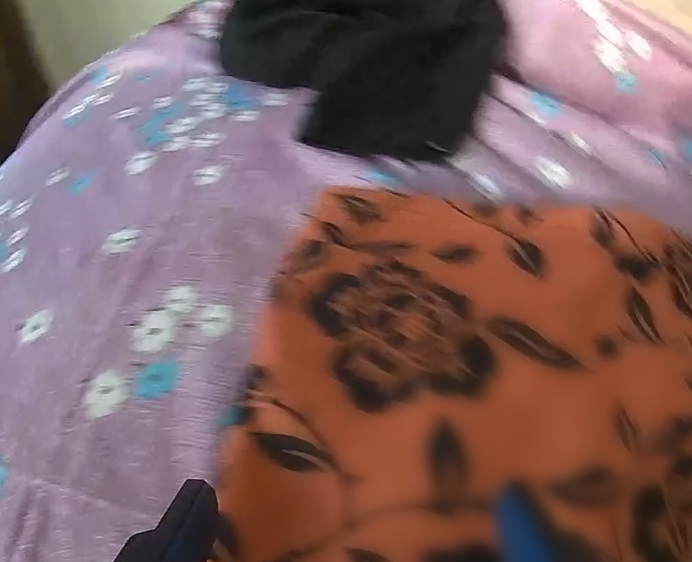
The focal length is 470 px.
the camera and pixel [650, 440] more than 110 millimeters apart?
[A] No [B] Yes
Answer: B
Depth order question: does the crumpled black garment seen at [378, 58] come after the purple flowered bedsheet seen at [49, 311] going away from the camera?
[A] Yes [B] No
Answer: A
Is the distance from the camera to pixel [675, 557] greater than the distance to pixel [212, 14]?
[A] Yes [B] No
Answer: B
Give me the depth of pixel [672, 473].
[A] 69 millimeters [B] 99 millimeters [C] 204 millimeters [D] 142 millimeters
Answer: D
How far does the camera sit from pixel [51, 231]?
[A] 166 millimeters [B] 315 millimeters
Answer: B
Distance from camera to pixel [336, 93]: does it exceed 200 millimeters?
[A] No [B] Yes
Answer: B
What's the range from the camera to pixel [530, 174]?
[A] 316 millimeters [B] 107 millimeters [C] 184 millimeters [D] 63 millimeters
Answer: A
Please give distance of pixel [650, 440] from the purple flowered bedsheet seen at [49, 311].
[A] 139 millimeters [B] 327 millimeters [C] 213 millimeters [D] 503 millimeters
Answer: B
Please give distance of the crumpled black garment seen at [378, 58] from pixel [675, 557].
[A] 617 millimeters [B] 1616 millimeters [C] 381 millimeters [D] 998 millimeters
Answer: C
